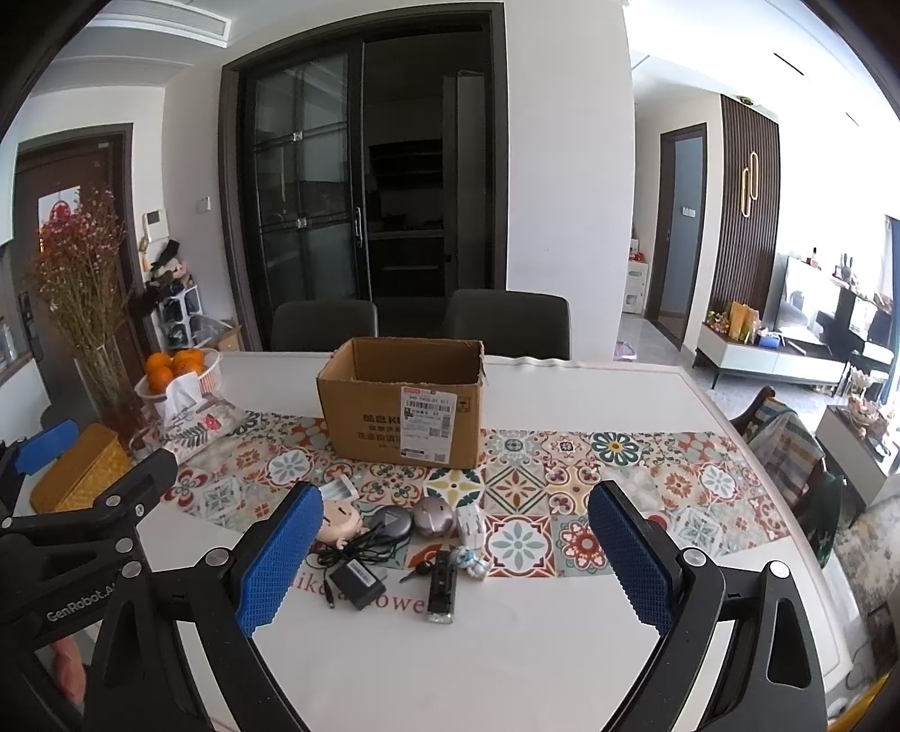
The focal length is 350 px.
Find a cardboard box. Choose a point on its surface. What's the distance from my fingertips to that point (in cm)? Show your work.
Where the fingertips would meet: pixel (457, 483), depth ≈ 12.9 cm
Cardboard box: pixel (403, 400), depth ≈ 46.3 cm
Forward = object depth − fingertip depth = 46.3 − 12.9 = 33.4 cm
Right of the fingertips ≈ -7.1 cm
Down from the fingertips ≈ -2.0 cm
Straight-line distance = √(forward² + right² + down²) = √(33.4² + (-7.1)² + (-2.0)²) = 34.2 cm
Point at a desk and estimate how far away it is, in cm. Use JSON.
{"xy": [506, 647], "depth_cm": 28.7}
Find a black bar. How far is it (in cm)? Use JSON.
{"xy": [442, 589], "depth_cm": 33.1}
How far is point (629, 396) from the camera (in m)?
0.70
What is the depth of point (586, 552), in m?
0.39
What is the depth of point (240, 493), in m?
0.46
